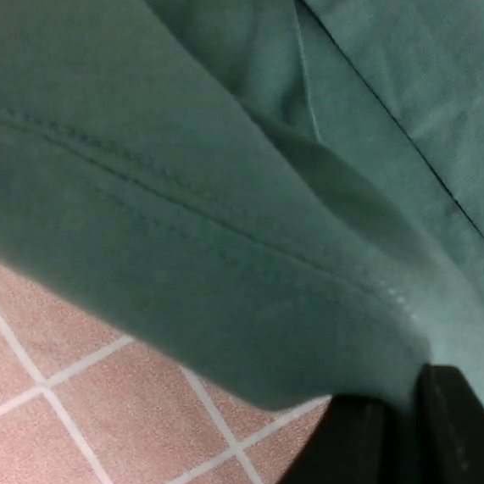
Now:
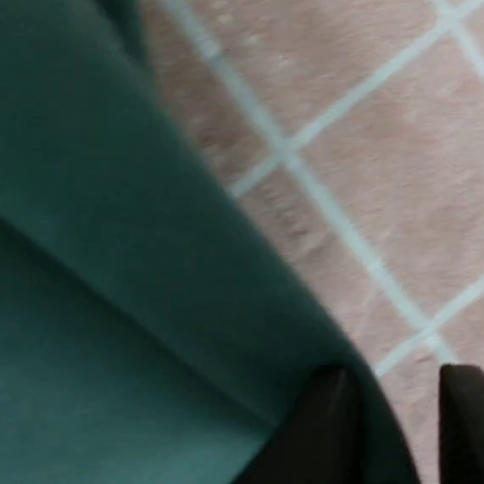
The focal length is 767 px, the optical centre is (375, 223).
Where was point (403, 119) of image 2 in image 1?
out of view
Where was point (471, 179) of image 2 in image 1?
out of view
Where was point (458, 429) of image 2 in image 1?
on the gripper
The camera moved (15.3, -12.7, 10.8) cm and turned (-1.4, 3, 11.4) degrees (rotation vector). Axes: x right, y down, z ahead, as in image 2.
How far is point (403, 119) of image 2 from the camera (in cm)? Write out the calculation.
Match in image 1: out of view, so can't triangulate
Depth by eye ≈ 15.8 cm
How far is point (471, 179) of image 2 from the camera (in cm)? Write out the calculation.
Match in image 1: out of view, so can't triangulate
Depth by eye ≈ 16.2 cm
